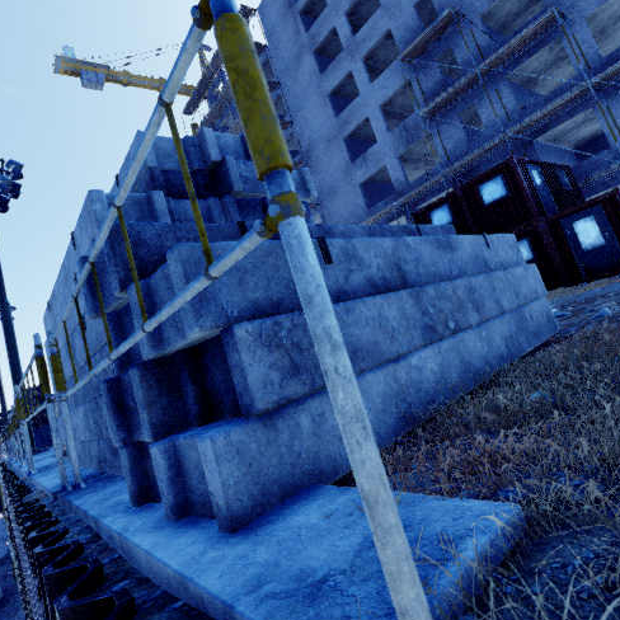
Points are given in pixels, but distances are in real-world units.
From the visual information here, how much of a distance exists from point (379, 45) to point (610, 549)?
3423cm

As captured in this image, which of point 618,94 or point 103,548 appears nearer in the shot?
point 103,548

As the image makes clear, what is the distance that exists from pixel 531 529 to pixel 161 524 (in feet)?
4.93

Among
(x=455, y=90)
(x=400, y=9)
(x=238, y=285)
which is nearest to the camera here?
(x=238, y=285)

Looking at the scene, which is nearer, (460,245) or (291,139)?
(460,245)

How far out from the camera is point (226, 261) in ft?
3.05

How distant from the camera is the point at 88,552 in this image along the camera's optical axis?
210cm

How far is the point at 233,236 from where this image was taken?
2636 millimetres

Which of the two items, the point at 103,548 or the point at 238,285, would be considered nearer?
the point at 238,285

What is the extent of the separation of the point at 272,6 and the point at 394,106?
16111 mm

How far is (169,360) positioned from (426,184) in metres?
25.1

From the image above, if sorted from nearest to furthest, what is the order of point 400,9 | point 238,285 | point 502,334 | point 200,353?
1. point 238,285
2. point 200,353
3. point 502,334
4. point 400,9

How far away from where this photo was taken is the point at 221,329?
1.72 m

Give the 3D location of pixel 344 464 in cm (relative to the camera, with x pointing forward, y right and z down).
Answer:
(188, 16, 69)

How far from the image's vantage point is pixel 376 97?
2812 centimetres

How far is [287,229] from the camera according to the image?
721mm

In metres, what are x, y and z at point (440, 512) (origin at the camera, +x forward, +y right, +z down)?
(1.15, 0.35, 0.55)

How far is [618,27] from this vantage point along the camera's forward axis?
68.7ft

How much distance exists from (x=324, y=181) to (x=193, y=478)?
3393 cm

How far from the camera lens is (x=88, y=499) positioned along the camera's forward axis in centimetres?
296

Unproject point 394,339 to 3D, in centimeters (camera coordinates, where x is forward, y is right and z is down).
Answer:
(237, 49, 16)

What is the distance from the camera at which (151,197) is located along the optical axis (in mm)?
3415

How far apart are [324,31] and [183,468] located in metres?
36.7
